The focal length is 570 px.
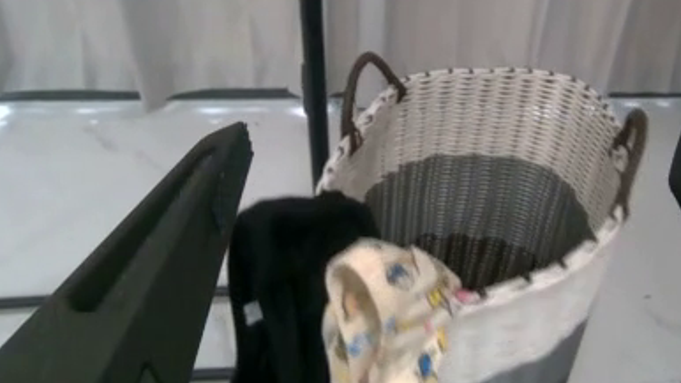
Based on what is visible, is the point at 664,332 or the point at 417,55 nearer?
the point at 664,332

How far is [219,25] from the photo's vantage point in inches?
56.92

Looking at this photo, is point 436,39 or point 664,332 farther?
point 436,39

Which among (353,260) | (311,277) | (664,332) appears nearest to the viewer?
(353,260)

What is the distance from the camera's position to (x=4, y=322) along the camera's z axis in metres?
1.004

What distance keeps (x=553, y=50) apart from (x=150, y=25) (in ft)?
3.345

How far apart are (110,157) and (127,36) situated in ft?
0.943

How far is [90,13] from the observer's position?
1412 mm

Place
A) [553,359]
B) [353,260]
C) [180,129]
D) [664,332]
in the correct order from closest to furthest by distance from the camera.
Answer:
[353,260] → [553,359] → [664,332] → [180,129]

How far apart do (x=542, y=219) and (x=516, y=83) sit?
221mm

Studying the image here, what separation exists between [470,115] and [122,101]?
1026mm

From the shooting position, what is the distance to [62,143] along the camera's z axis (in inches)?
54.39

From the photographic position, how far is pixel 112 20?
4.639ft

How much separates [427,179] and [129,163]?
0.767 m

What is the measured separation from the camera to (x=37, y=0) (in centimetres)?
139.4

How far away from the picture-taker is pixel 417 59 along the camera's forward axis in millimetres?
1482

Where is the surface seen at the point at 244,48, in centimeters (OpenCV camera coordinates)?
(-24.2, -36.6, 148.0)

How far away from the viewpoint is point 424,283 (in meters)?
0.389

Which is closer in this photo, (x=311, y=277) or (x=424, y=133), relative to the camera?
(x=311, y=277)

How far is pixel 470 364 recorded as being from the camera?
515mm

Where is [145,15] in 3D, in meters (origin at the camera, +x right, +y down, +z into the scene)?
(-0.453, -0.416, 1.382)

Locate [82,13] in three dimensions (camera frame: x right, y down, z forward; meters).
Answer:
(-0.608, -0.425, 1.414)

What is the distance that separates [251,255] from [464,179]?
496mm
